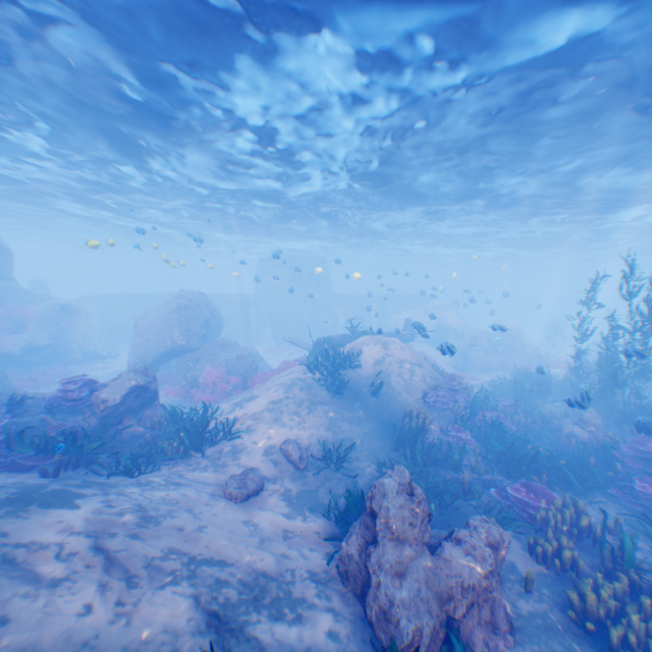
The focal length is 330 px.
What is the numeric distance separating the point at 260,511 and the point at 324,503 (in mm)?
1812

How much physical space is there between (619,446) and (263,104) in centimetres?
1791

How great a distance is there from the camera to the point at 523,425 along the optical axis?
14.6 m

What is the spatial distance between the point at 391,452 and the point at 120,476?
812 cm

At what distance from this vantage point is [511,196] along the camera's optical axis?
69.8 feet

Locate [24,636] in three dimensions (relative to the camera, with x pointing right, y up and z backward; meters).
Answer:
(-3.33, -3.44, -3.61)

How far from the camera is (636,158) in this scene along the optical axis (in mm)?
15375

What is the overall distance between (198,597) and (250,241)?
41.5m

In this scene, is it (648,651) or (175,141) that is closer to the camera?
(648,651)

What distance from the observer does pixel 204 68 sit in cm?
1034

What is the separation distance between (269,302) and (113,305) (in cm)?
1714

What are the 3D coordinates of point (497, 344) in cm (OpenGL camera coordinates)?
(1588, -174, -3016)

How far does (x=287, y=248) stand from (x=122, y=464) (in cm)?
4065

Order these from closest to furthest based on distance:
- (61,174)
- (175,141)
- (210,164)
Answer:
(175,141) → (210,164) → (61,174)

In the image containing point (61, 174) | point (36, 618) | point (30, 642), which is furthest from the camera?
point (61, 174)

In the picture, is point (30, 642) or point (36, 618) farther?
point (36, 618)

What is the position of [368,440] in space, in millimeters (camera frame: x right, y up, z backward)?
(1508, -4087, -11625)

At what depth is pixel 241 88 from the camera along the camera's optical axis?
11.2 metres

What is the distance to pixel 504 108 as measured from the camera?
38.9ft

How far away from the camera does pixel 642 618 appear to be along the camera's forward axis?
221 inches

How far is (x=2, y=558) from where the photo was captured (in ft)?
14.3

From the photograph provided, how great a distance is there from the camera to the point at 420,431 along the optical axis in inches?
447
